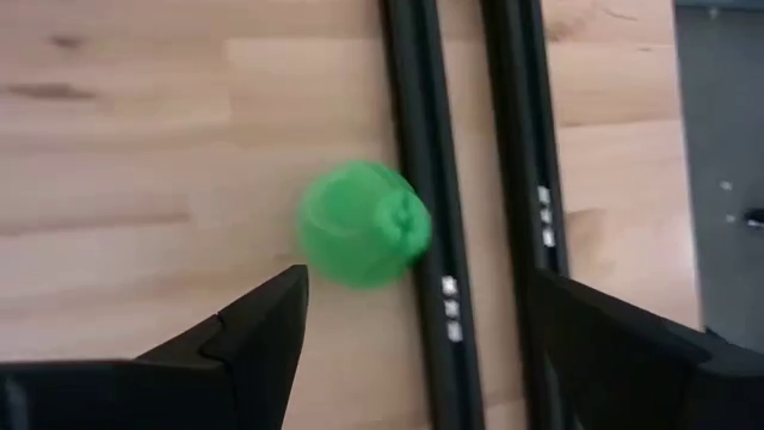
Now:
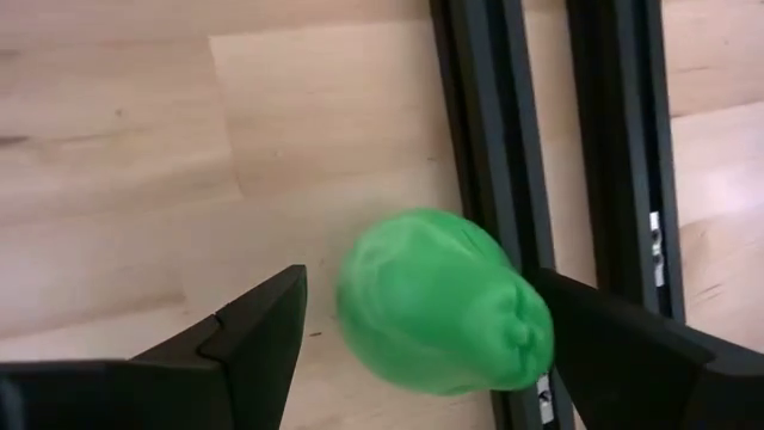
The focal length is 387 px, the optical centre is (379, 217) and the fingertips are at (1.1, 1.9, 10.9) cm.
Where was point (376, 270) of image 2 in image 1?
[324, 189]
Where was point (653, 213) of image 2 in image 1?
[540, 187]
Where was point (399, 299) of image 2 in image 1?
[336, 205]
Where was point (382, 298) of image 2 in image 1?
[325, 204]
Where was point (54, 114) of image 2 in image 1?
[108, 80]
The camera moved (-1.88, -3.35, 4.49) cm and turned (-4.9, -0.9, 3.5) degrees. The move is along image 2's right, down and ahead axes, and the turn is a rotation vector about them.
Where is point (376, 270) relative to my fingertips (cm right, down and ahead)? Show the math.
Match in image 1: (324, 189)
Lens distortion: small
With the camera's turn undone = (324, 189) rotated by (4.9, 0.9, -3.5) degrees = (327, 159)
Shift in y = 159 - 270 = -111 px
Pixels from centre = 159 - 217 = -58 px
Depth = (focal length · move down - pixels from centre · move ahead) / shift = (387 · (-3.35) - (-58) · 4.49) / (-111) = (-1296.45 - (-260.42)) / (-111) = -1036.03 / (-111) = 9.3 cm
Right of the camera = (x - centre x) · depth / focal length = (376 - 379) · 9.3 / 387 = -0.1 cm
Down from the camera = (y - centre y) · depth / focal length = (270 - 217) · 9.3 / 387 = 1.3 cm
Offset = (right, down, depth) - fingertips = (-0.1, 1.3, 9.3) - (1.1, 1.9, 10.9) = (-1.2, -0.6, -1.6) cm
If I closed now, would that point be between the fingertips? maybe
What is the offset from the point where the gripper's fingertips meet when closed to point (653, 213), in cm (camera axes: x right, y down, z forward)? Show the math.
Match in image 1: (540, 187)
Lens distortion: small
With the camera's turn undone = (540, 187) rotated by (4.9, 0.9, -3.5) degrees = (546, 143)
Shift in x = 546 - 653 = -107 px
Pixels from centre = 546 - 379 = 167 px
Depth = (focal length · move right - pixels from centre · move ahead) / shift = (387 · (-1.88) - 167 · 4.49) / (-107) = (-727.56 - 749.83) / (-107) = -1477.39 / (-107) = 13.8 cm
Right of the camera = (x - centre x) · depth / focal length = (653 - 379) · 13.8 / 387 = 9.8 cm
Down from the camera = (y - centre y) · depth / focal length = (213 - 217) · 13.8 / 387 = -0.1 cm
Offset = (right, down, depth) - fingertips = (9.8, -0.1, 13.8) - (1.1, 1.9, 10.9) = (8.7, -2.0, 2.9) cm
If I closed now, would that point be between the fingertips? no
